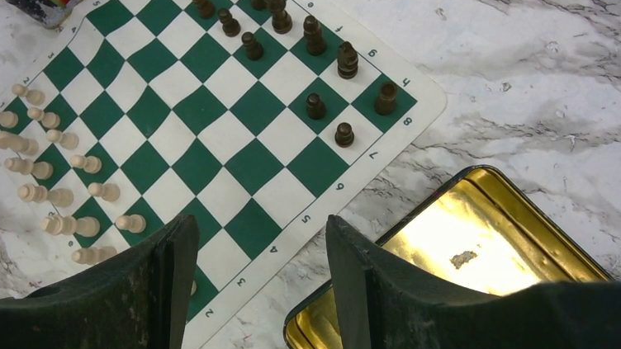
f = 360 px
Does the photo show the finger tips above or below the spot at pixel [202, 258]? The finger tips appear above the spot at pixel [202, 258] in the photo.
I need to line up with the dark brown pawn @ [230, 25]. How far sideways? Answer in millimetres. My estimate is 32 millimetres to the left.
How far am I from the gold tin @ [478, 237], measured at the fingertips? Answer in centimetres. Looks like 18.7 centimetres.
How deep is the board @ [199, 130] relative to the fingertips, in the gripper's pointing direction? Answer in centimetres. 15.5 centimetres in the pointing direction.
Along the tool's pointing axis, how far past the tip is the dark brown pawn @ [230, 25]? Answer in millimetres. Around 229 millimetres forward.
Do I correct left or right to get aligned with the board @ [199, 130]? I'd say left.
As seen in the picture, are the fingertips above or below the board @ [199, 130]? In the picture, the fingertips are below the board @ [199, 130].
